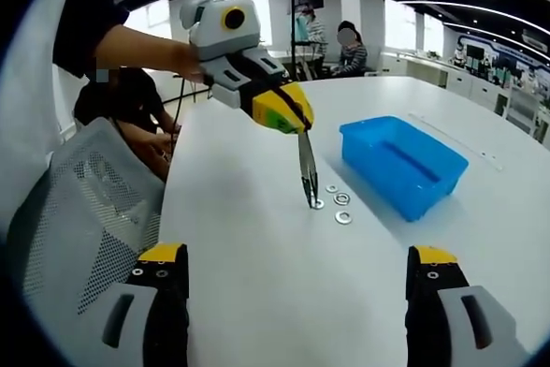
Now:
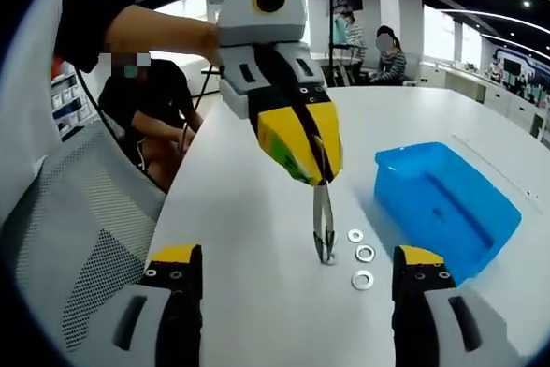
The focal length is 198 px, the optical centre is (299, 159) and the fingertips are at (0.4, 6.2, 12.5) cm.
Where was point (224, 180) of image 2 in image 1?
[214, 166]
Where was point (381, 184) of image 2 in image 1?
[347, 151]
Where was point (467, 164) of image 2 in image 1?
[417, 130]
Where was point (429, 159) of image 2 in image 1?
[386, 130]
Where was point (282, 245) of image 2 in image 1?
[271, 206]
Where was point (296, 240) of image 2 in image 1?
[282, 199]
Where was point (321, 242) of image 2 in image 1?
[309, 184]
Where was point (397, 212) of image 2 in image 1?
[363, 171]
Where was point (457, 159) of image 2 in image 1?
[409, 127]
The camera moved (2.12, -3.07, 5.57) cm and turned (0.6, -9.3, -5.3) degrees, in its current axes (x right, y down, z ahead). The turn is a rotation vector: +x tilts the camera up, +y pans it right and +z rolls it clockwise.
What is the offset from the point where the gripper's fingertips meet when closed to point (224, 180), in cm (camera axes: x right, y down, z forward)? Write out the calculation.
Match in image 1: (214, 166)
Lens distortion: too large to triangulate
Depth ~ 26.9 cm
Right of the camera ~ -10.7 cm
Down from the camera ~ 3.0 cm
Offset = (right, down, depth) - fingertips = (-10.7, 3.0, 26.9) - (0.4, 6.2, 12.5) = (-11.1, -3.2, 14.4) cm
Would closing now pinch that exact spot? no
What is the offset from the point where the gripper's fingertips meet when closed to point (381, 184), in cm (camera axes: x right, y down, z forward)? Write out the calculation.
Match in image 1: (347, 151)
Lens distortion: too large to triangulate
Depth ~ 21.1 cm
Right of the camera ~ 9.3 cm
Down from the camera ~ 2.9 cm
Offset = (right, down, depth) - fingertips = (9.3, 2.9, 21.1) - (0.4, 6.2, 12.5) = (8.9, -3.3, 8.6) cm
Would closing now pinch that exact spot? no
